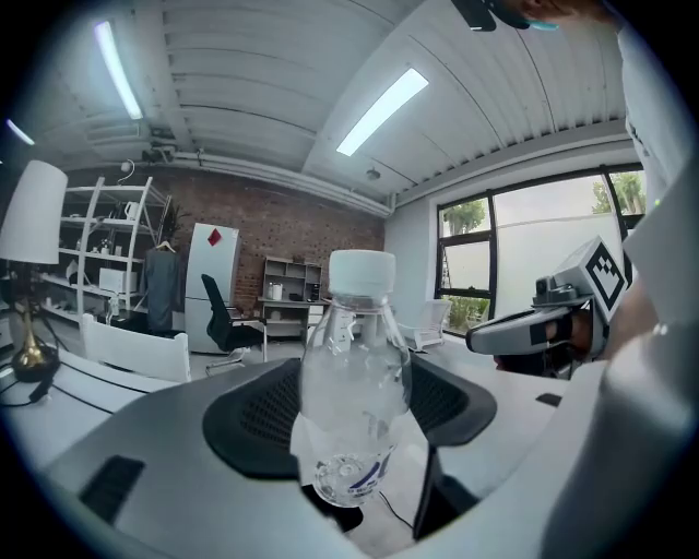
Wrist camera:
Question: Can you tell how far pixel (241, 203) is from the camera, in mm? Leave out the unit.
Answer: 2141

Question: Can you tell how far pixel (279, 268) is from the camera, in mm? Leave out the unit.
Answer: 2408

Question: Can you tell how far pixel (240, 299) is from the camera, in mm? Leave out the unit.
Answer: 2186

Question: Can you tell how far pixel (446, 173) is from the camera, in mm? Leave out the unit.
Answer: 2063

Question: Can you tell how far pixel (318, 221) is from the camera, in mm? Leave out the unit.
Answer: 2770

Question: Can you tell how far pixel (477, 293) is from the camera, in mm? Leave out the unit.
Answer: 2028

